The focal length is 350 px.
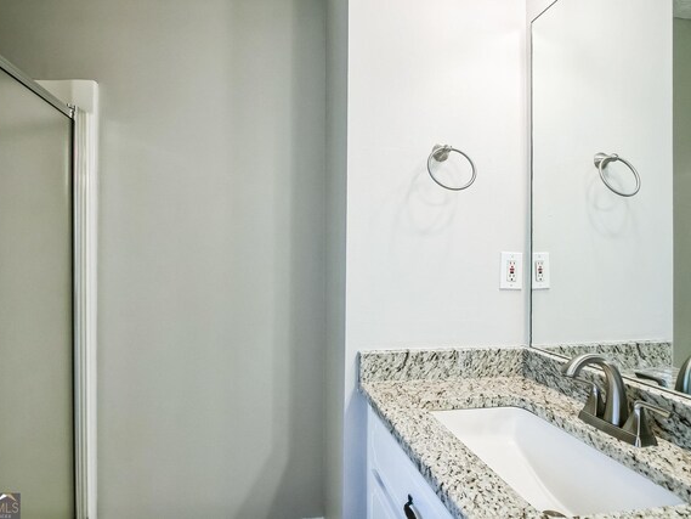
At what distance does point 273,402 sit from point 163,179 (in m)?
1.08

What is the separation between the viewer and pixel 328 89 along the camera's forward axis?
151 centimetres

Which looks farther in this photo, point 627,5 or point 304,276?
point 304,276

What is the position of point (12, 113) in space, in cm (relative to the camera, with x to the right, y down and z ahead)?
(-103, -45, 104)

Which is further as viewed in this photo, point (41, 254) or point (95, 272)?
point (95, 272)

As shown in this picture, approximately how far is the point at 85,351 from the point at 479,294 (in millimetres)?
1524

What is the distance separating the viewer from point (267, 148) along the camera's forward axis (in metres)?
1.53

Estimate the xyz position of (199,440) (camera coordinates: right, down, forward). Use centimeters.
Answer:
(-63, 77, 148)

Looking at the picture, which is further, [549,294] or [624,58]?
[549,294]

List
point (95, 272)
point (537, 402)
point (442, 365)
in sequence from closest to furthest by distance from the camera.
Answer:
point (537, 402) → point (442, 365) → point (95, 272)

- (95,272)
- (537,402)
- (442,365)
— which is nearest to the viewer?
(537,402)

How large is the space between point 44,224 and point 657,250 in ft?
6.12

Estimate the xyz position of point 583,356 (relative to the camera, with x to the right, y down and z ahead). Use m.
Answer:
(0.54, 0.22, 0.83)

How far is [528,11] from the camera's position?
126 centimetres

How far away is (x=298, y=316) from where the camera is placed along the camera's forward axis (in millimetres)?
1551

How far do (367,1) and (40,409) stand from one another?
1.76 meters

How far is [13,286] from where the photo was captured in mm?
1059

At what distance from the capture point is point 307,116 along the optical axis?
155 cm

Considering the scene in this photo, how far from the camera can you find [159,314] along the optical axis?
4.80ft

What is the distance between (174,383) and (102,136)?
3.54 feet

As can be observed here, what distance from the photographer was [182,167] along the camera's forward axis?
4.84 feet

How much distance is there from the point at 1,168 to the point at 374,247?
1155 mm

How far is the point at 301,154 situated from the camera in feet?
5.09
